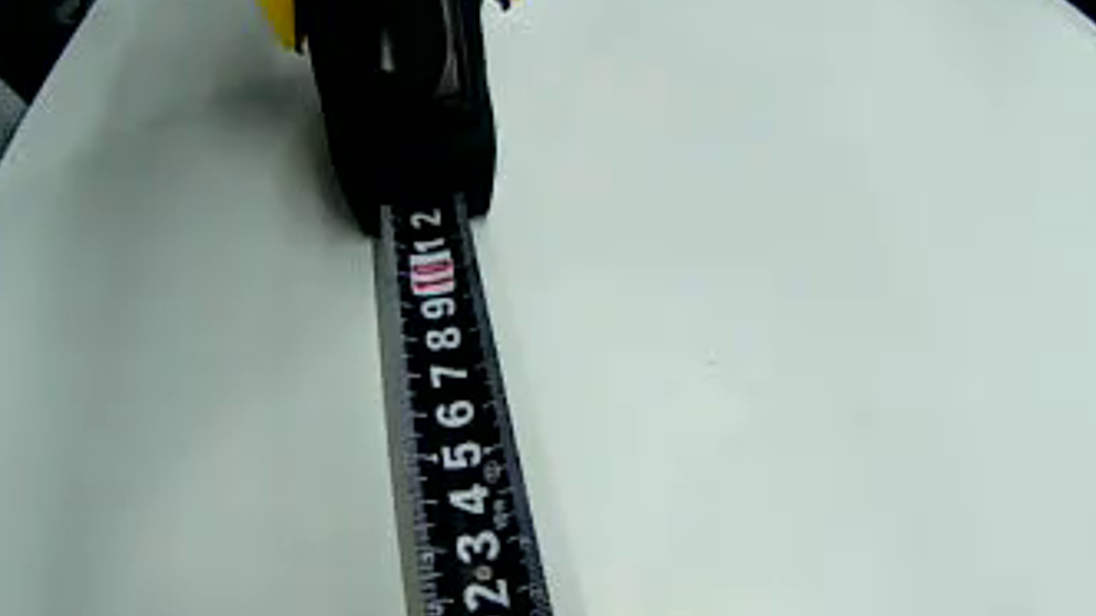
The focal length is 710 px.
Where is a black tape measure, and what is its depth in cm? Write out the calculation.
Pixel: (458, 462)
Edge pixels: (397, 473), (513, 448)
Apparent span = √((513 - 397)² + (473 - 448)²) = 119 px
Physical span ≈ 2.5 cm
Depth = focal length × physical span / apparent span = 710 × 2.5 / 119 = 14.9 cm
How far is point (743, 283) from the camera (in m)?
0.176
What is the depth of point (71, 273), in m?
0.199
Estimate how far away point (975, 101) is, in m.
0.224
